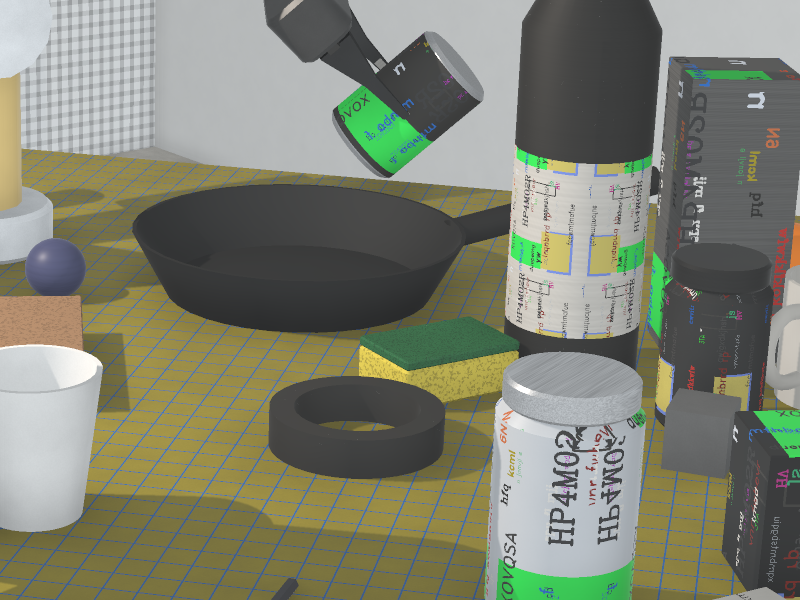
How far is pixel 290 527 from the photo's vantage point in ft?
3.974

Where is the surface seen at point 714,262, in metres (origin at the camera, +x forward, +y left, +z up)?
(1.332, -0.190, 0.023)

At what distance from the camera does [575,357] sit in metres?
1.111

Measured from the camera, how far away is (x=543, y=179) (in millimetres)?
1381

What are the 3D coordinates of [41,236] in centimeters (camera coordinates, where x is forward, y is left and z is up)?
(164.8, 26.7, 4.7)

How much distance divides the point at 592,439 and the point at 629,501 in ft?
0.149

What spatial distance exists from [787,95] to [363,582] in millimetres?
480

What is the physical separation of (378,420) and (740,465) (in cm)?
27.5

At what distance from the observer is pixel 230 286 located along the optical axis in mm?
1492

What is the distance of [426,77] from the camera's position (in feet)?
5.879

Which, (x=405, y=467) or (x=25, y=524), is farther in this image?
(x=405, y=467)

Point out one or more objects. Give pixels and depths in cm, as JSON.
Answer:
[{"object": "sponge", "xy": [441, 357], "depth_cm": 138.4}, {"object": "ball", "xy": [55, 267], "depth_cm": 153.7}]

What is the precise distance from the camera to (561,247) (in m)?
1.388

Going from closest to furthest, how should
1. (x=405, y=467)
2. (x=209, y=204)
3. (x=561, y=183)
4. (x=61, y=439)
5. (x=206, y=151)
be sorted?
(x=61, y=439), (x=405, y=467), (x=561, y=183), (x=209, y=204), (x=206, y=151)

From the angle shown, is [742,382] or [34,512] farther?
[742,382]

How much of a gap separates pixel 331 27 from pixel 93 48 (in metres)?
3.677

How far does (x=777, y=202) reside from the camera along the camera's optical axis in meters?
1.455

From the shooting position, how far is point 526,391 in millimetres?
1066
